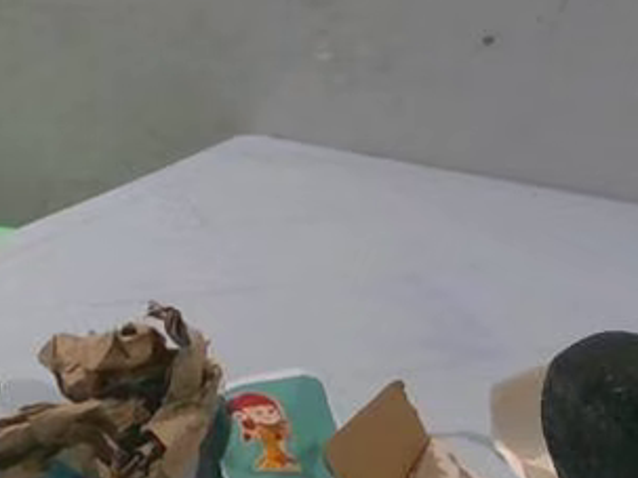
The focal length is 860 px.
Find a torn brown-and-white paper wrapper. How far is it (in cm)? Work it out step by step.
Location: (137, 384)
Endpoints: (60, 387), (185, 464)
Size in the image = sqrt((185 - 60)^2 + (464 - 387)^2) = 147 px
True size ≈ 5.2 cm
Distance from the camera = focal length * true size / size in the image = 860 * 5.2 / 147 = 30.4 cm
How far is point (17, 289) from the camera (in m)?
0.46
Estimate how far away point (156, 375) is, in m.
0.30
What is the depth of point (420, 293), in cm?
49.8
